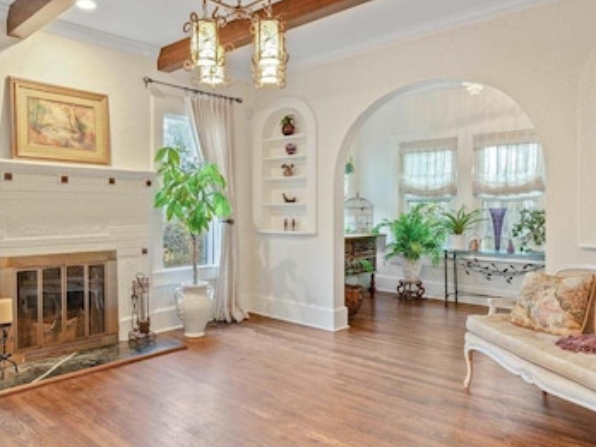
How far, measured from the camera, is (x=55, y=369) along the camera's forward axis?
3.74 meters

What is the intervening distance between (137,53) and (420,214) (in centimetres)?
466

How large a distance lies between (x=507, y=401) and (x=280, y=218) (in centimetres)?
325

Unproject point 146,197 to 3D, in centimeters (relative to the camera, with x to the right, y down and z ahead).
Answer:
(-158, -27, 479)

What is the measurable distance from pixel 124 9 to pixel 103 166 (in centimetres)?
144

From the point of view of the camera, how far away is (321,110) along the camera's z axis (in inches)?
213

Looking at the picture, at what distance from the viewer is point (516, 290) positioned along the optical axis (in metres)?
6.61

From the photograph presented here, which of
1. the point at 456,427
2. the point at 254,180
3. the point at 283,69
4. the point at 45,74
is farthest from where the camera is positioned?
the point at 254,180

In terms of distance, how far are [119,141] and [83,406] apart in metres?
2.55

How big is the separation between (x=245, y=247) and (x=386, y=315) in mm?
1901

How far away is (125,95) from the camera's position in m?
4.65

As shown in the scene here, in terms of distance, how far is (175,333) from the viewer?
5.06m

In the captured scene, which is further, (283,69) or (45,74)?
(45,74)

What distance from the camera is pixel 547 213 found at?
163 inches

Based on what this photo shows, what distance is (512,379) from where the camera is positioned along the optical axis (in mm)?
3963

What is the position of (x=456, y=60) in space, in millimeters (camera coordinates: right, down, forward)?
(1403, -1479, 4426)

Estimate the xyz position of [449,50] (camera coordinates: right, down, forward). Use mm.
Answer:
(1357, -1590, 4465)

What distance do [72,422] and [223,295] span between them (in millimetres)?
2669

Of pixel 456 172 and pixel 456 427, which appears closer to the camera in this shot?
pixel 456 427

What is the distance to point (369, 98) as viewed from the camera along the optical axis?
16.4 feet

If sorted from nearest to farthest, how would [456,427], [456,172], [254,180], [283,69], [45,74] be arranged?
[283,69], [456,427], [45,74], [254,180], [456,172]

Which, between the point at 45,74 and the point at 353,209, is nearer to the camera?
the point at 45,74

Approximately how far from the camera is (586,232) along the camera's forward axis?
155 inches
